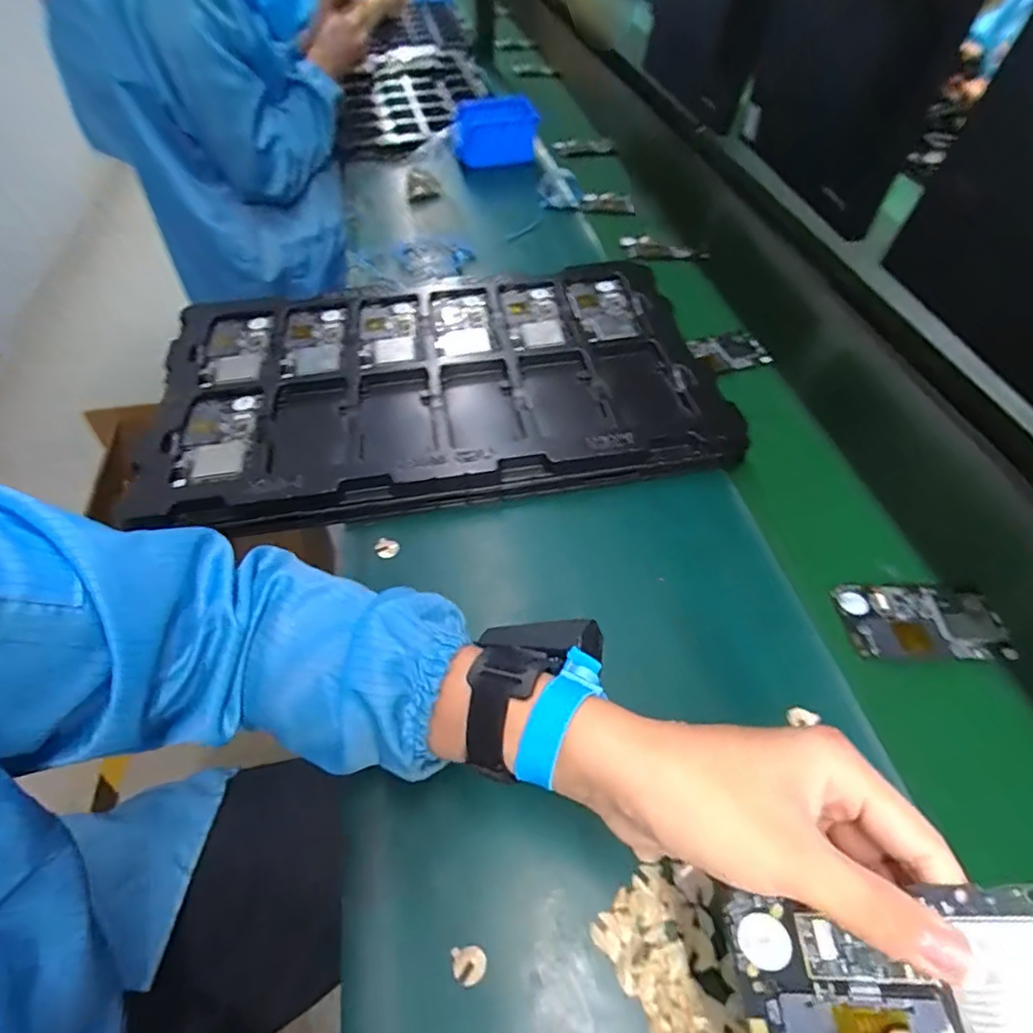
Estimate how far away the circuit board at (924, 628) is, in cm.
45.8
